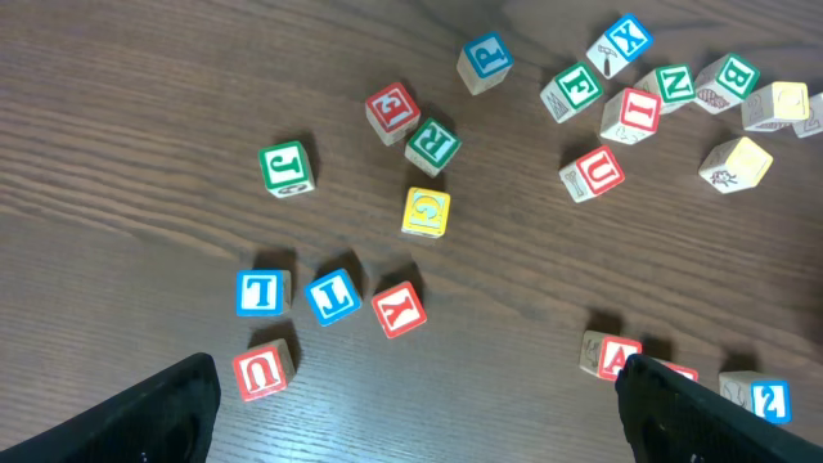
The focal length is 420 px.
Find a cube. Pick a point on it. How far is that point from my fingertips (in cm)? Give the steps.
Where the fingertips would meet: pixel (410, 379), depth ≈ 9.5 cm
Cube: pixel (572, 90), depth ≈ 31.1 cm
Forward = object depth − fingertip depth = 31.1 − 9.5 = 21.6 cm
Right of the fingertips ≈ 11.9 cm
Down from the fingertips ≈ -13.9 cm
Distance = √(forward² + right² + down²) = √(21.6² + 11.9² + (-13.9)²) = 28.3 cm
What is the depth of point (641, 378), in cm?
8.4
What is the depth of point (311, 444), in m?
0.30
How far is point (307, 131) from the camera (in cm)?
32.4
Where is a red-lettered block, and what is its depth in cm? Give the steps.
Location: (399, 308)
Opposite edges: (389, 290), (408, 330)
Apparent size = √((408 − 389)² + (330 − 290)²) = 44 px
Physical size ≈ 3.1 cm
Distance from the camera = focal length × physical size ÷ apparent size = 420 × 3.1 ÷ 44 = 29.6 cm
